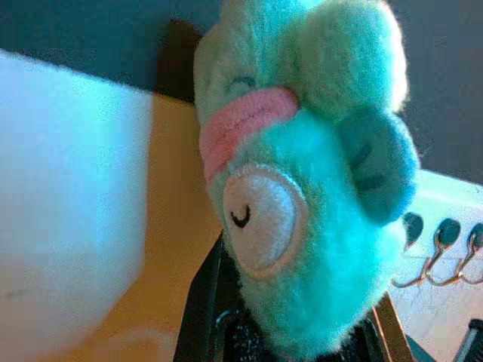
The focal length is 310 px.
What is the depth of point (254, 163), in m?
0.060
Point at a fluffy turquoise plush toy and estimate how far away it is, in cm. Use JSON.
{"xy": [309, 156], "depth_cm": 5.8}
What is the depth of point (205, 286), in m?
0.069
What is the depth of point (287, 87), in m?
0.063
